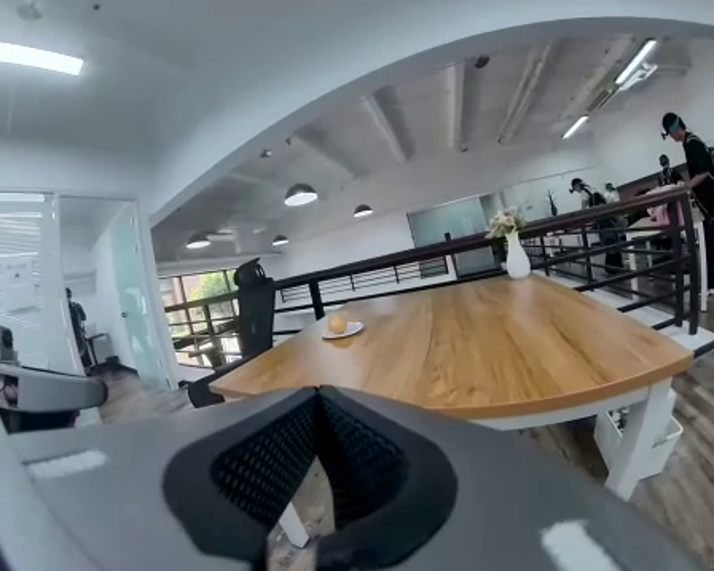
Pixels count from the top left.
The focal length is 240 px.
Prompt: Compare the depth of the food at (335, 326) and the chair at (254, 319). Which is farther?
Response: It would be the chair.

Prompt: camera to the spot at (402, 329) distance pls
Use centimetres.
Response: It's about 74.9 centimetres away.

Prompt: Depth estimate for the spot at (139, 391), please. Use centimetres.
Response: Roughly 225.8 centimetres from the viewpoint.

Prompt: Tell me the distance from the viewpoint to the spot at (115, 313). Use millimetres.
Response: It's roughly 2917 millimetres from the lens.

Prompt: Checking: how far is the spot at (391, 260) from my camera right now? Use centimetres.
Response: I'd say 142.6 centimetres.

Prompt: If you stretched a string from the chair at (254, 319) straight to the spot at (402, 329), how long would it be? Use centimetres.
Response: About 103.7 centimetres.

